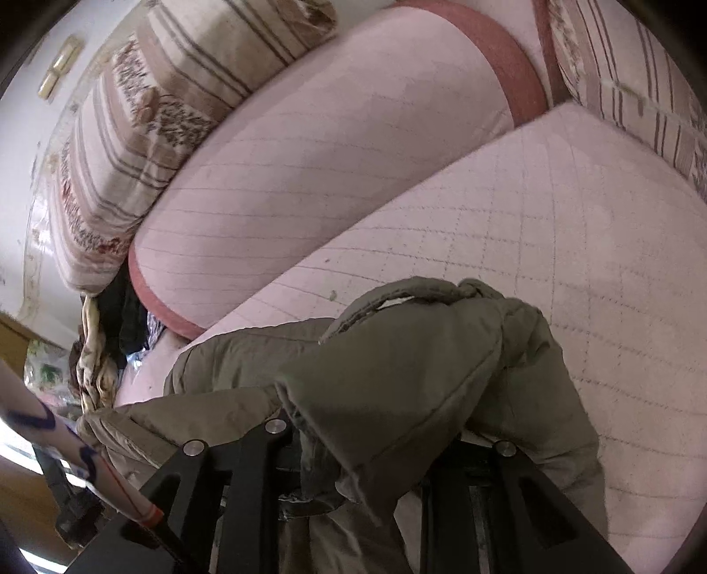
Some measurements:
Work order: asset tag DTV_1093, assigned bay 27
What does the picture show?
A black gripper is at a crumpled olive-green garment on a pink quilted sofa with cushions.
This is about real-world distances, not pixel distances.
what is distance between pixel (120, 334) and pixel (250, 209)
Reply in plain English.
In the real scene, pixel (120, 334) and pixel (250, 209) are separated by 0.549 m, point to point.
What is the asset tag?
The asset tag is DTV_1093.
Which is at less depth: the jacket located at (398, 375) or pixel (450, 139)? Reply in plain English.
Of the jacket located at (398, 375) and pixel (450, 139), the camera is closer to the jacket located at (398, 375).
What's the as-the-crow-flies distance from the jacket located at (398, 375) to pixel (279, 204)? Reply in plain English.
Between the jacket located at (398, 375) and pixel (279, 204), the distance is 0.306 m.
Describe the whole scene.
A pink quilted sofa with a matching bolster and striped, floral-patterned cushions fills most of the view. A crumpled olive-green garment lies on the seat, with a black gripper in front of it. Other fabric items and a pale wall are visible at the left.
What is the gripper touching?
It appears to be gripping a crumpled olive-green piece of clothing.
